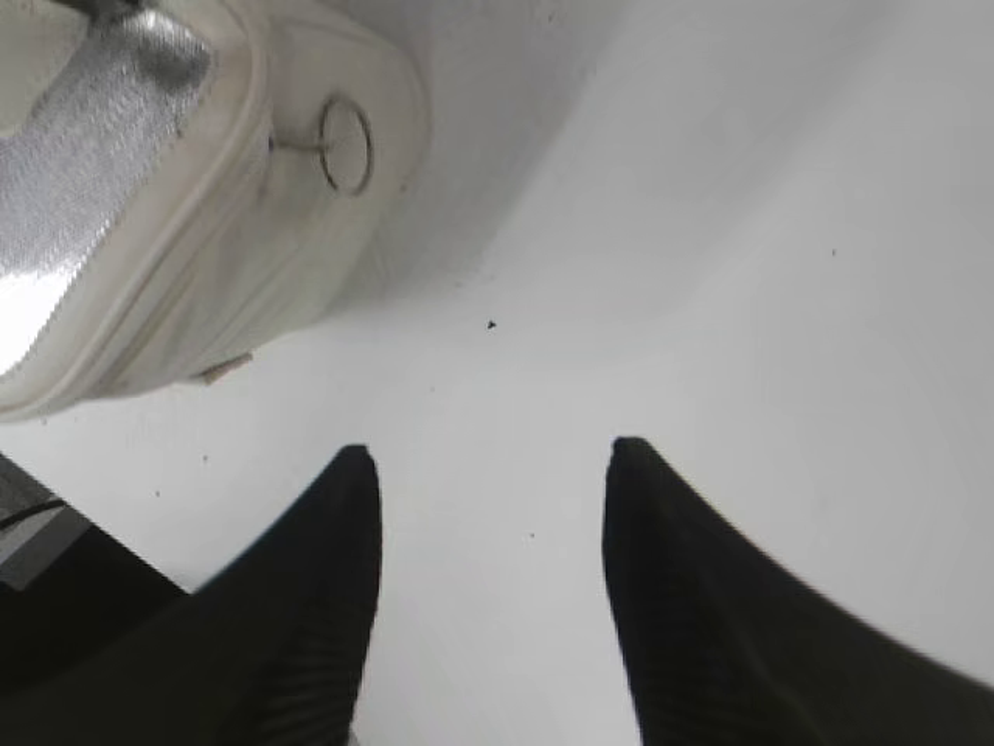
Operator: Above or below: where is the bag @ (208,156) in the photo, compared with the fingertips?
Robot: Above.
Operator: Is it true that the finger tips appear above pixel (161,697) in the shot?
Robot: Yes.
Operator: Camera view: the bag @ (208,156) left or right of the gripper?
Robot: Left.
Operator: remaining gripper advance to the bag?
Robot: 93 millimeters.
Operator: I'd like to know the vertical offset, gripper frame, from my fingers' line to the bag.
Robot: Up by 38 millimeters.
